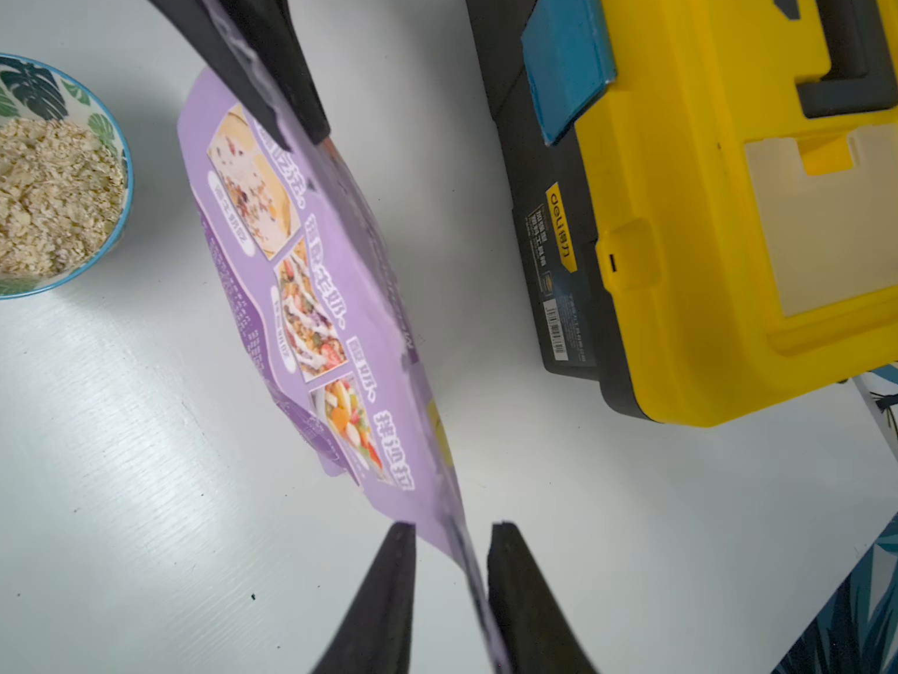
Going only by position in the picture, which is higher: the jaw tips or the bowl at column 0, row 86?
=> In the picture, the bowl at column 0, row 86 appears higher than the jaw tips.
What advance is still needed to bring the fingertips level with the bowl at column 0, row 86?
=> The bowl at column 0, row 86 is 18.3 centimetres ahead.
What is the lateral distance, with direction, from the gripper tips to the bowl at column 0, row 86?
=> 25.2 centimetres left to line up with the bowl at column 0, row 86.
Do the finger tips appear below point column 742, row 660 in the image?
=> No.
